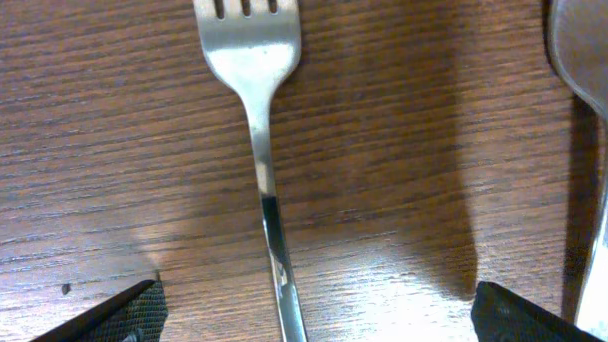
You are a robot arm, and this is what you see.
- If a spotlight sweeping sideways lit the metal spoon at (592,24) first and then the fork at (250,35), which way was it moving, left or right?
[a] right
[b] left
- [b]
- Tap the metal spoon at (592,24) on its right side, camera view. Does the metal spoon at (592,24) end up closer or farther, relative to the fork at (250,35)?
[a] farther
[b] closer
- [b]
